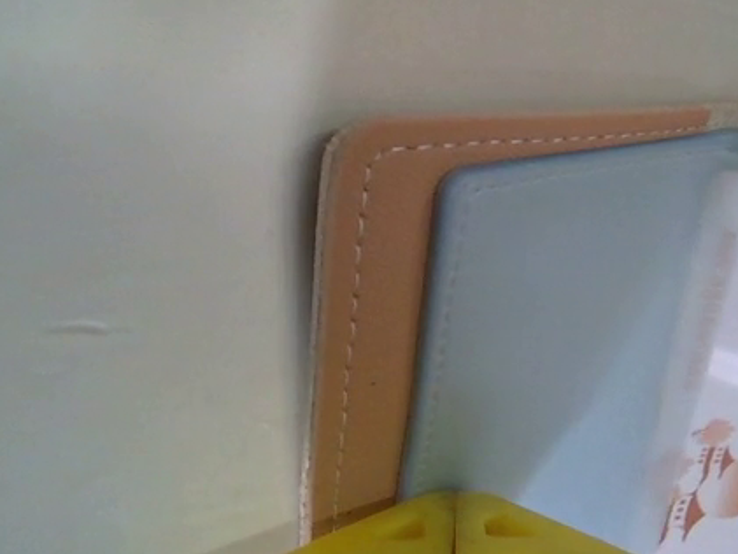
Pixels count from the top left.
Q1. Quick one: depth of pixel x=46, y=484?
A1. 6.5 cm

Q2. I want to know how far pixel x=724, y=376 is from the camera.
A2. 10.9 cm

Q3. Tell me the distance from the viewpoint to pixel x=489, y=367.
A3. 8.5 cm

Q4. What is the distance between the camera and pixel x=123, y=407?
A4. 6.6 cm

Q5. How far is pixel x=724, y=376 away from pixel x=207, y=372?
A5. 8.5 cm

Q6. Is pixel x=207, y=372 in excess of 4 cm from the lens?
A6. yes

